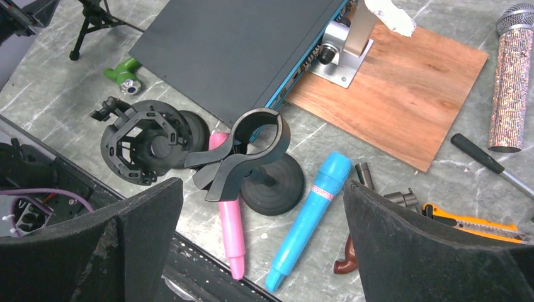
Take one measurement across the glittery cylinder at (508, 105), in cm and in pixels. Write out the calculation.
Real span ≈ 18.9 cm
Endpoints: (504, 151), (517, 29)
Span in the image = √((517 − 504)² + (151 − 29)²) = 123 px
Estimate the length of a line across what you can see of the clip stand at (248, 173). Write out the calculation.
Real span ≈ 8.3 cm
Endpoints: (208, 201), (286, 148)
Span in the image = √((286 − 208)² + (201 − 148)²) = 94 px
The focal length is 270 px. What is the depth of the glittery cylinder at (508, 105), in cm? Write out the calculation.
Depth = focal length × real span / span in the image = 270 × 18.9 / 123 = 41.5 cm
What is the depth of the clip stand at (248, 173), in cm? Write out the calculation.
Depth = focal length × real span / span in the image = 270 × 8.3 / 94 = 23.8 cm
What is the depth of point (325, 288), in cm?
41.9
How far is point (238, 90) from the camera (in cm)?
44.3
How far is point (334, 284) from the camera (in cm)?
41.8
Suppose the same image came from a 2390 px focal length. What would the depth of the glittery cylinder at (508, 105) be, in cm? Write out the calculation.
Depth = focal length × real span / span in the image = 2390 × 18.9 / 123 = 367.2 cm
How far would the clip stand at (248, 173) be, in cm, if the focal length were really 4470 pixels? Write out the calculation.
Depth = focal length × real span / span in the image = 4470 × 8.3 / 94 = 394.7 cm
